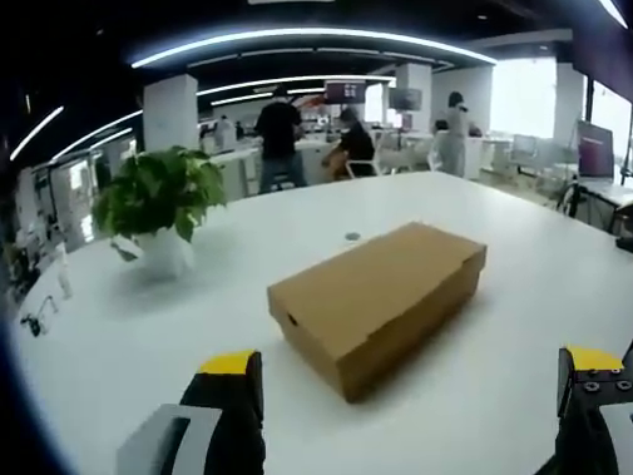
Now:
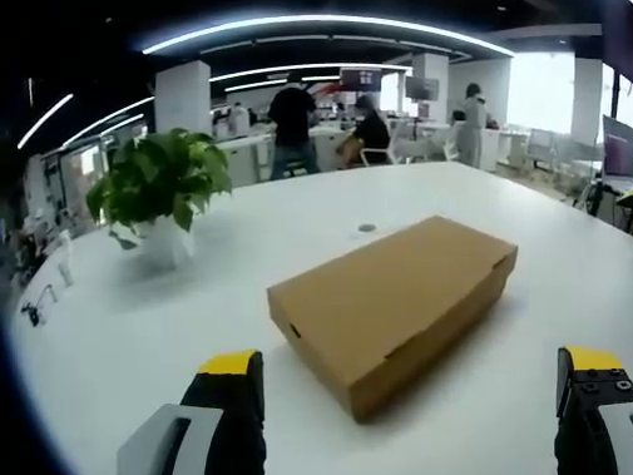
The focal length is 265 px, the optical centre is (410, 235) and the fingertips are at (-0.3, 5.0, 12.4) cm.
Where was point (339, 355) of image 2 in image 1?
[330, 336]
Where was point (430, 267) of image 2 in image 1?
[407, 264]
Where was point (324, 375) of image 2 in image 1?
[317, 362]
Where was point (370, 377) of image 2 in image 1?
[356, 354]
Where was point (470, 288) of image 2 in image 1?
[442, 280]
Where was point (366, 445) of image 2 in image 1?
[356, 421]
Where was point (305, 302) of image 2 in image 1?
[301, 295]
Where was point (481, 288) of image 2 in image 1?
[453, 281]
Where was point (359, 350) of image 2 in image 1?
[347, 332]
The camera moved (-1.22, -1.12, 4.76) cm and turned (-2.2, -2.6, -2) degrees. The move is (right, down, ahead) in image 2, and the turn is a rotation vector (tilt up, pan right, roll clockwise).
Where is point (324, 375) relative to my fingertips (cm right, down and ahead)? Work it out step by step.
Match in image 1: (317, 362)
Lens distortion: too large to triangulate
Depth ~ 21.1 cm
Right of the camera ~ -8.0 cm
Down from the camera ~ 12.9 cm
Offset = (right, down, depth) - fingertips = (-8.0, 12.9, 21.1) - (-0.3, 5.0, 12.4) = (-7.7, 7.9, 8.7) cm
Between the fingers? no
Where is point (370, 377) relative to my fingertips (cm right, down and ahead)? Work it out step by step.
Match in image 1: (356, 354)
Lens distortion: too large to triangulate
Depth ~ 18.7 cm
Right of the camera ~ -3.2 cm
Down from the camera ~ 11.3 cm
Offset = (right, down, depth) - fingertips = (-3.2, 11.3, 18.7) - (-0.3, 5.0, 12.4) = (-2.9, 6.3, 6.3) cm
Between the fingers? no
